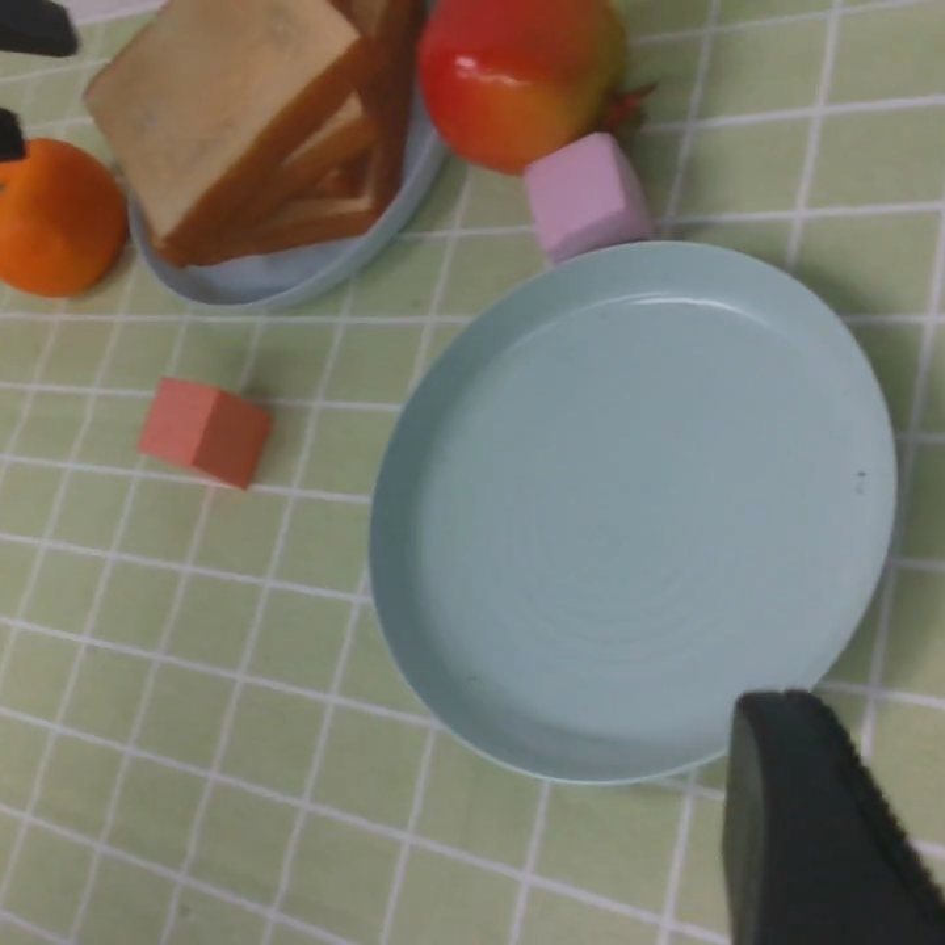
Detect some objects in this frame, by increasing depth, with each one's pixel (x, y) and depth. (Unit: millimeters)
- light blue plate: [650, 487]; 406 mm
- pink cube: [584, 196]; 420 mm
- orange cube: [217, 433]; 493 mm
- bread slice: [209, 100]; 499 mm
- bread slice: [306, 221]; 517 mm
- light blue plate: [293, 277]; 536 mm

